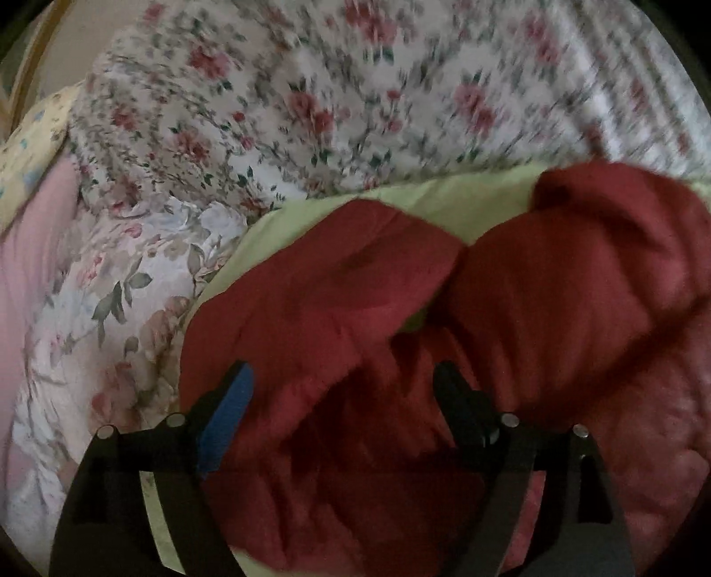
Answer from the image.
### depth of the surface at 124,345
roughly 8.9 inches

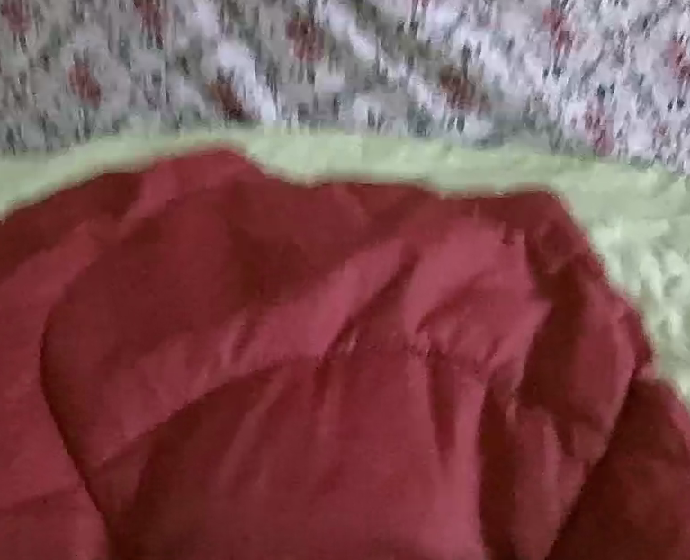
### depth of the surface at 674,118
roughly 19.9 inches

